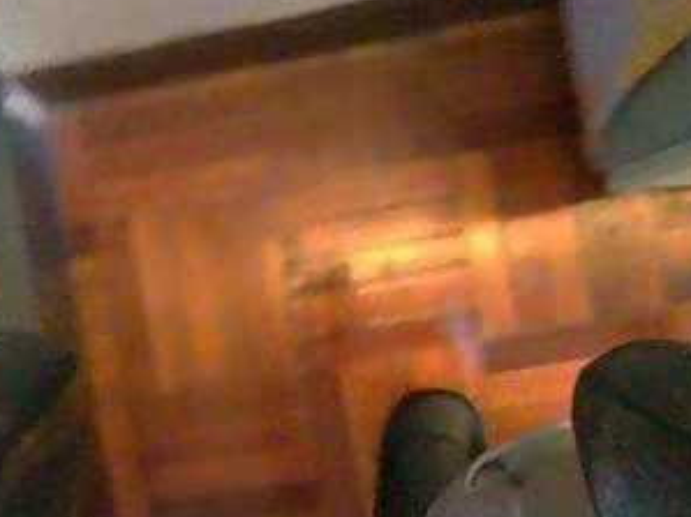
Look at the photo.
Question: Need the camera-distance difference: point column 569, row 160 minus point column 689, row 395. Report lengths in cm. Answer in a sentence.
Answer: The depth of point column 569, row 160 minus the depth of point column 689, row 395 comes out to 56.6 centimetres.

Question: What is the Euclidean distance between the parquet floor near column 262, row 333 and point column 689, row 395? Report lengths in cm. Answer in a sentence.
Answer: A straight line from the parquet floor near column 262, row 333 to point column 689, row 395 would be 57.6 centimetres long.

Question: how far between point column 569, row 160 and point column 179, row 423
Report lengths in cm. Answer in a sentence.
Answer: The straight-line distance between point column 569, row 160 and point column 179, row 423 is 32.3 centimetres.

